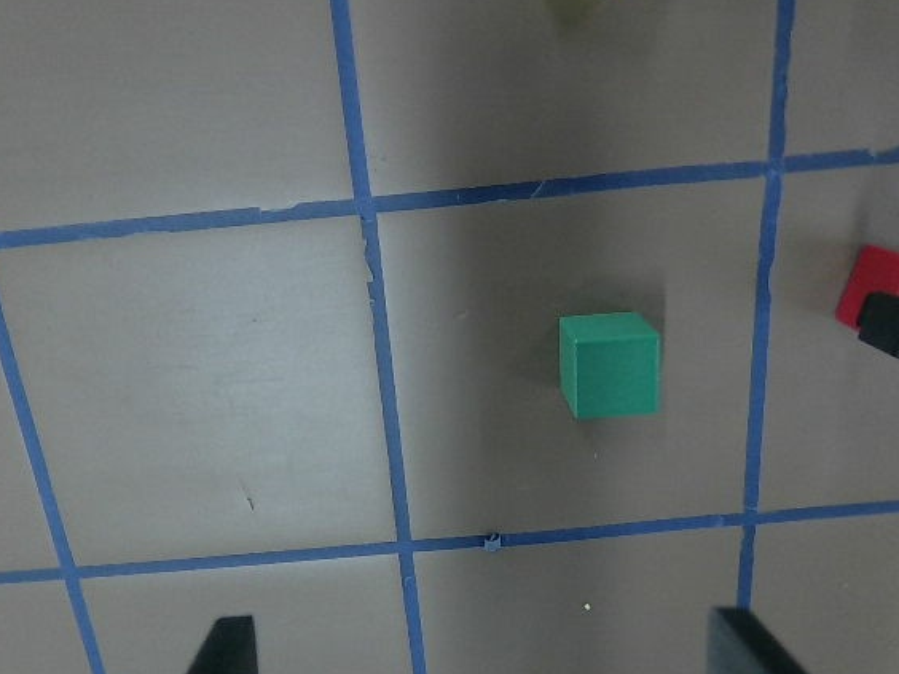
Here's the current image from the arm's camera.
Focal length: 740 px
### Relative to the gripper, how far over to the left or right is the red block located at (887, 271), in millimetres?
255 right

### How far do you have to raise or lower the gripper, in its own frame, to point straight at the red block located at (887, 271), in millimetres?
80 up

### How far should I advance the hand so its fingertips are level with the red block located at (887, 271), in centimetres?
27.7

